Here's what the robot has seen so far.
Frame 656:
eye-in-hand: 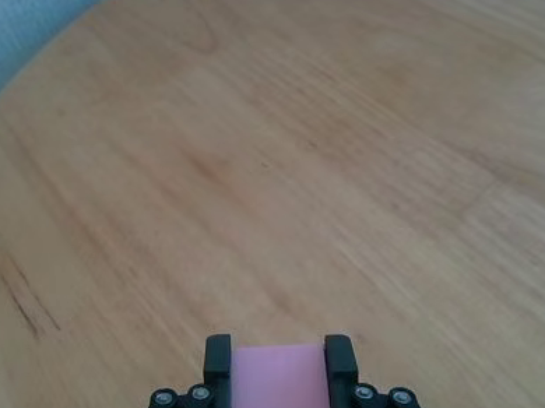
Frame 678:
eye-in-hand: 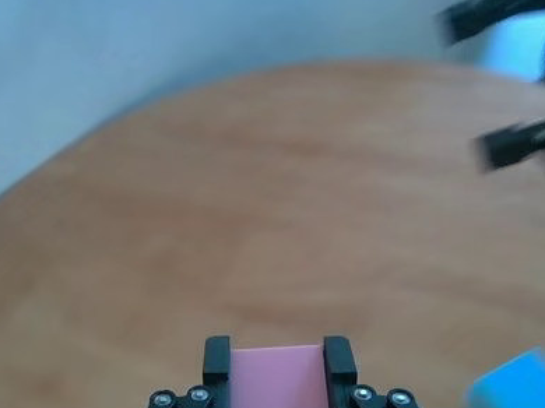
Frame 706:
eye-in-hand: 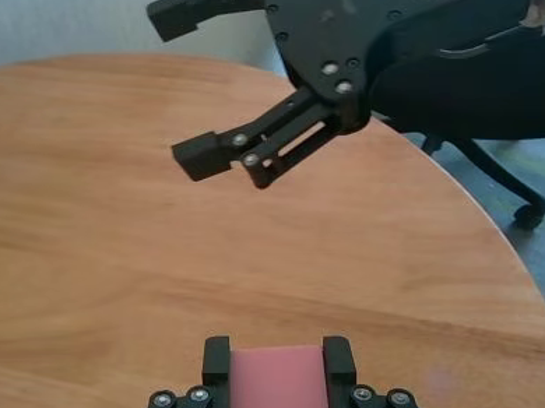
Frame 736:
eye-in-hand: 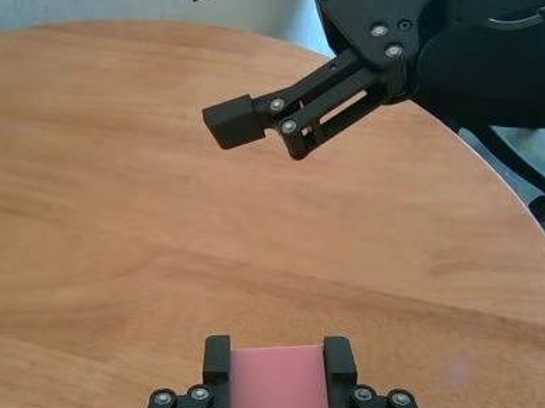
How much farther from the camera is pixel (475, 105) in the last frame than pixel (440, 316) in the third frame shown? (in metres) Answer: 0.712 m
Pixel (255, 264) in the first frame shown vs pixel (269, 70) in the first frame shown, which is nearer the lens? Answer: pixel (255, 264) in the first frame shown
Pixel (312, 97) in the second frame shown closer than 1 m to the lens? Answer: yes
